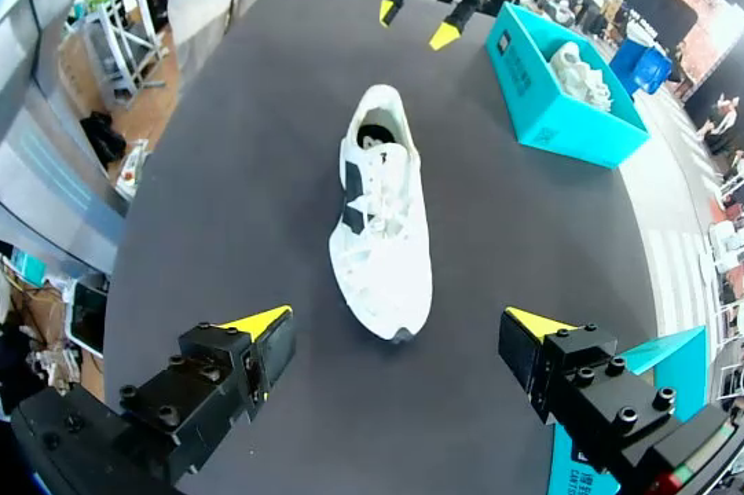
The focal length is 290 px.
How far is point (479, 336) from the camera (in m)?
0.333
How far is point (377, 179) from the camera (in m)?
0.294
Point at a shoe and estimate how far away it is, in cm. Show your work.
Location: (383, 217)
Edges: (340, 217), (425, 210)
Size in the image = sqrt((425 - 340)^2 + (217 - 210)^2) = 85 px
True size: about 9.2 cm
Depth = focal length * true size / size in the image = 290 * 9.2 / 85 = 31.4 cm
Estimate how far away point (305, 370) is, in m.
0.276
